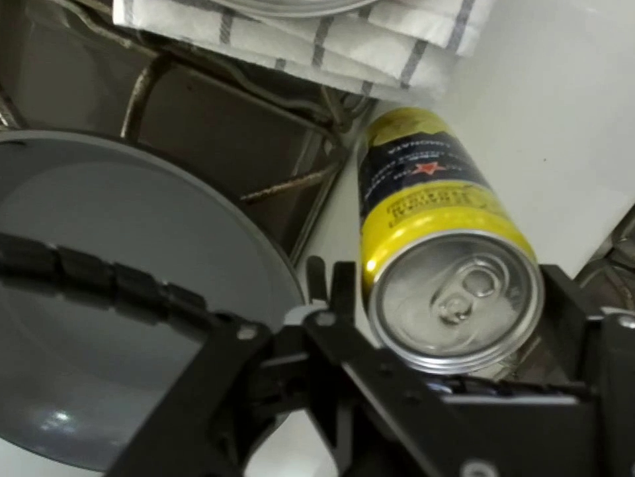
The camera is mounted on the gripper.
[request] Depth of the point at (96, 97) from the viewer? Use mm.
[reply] The point at (96, 97) sits about 277mm away.
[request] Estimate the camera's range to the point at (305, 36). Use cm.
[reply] It's about 19.6cm away.
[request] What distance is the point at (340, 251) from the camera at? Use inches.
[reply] 11.9in or so.
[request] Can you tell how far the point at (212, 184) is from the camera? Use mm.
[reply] Looks like 212mm.
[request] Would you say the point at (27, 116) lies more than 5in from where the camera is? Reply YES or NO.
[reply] YES
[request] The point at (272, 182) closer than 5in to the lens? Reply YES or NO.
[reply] NO
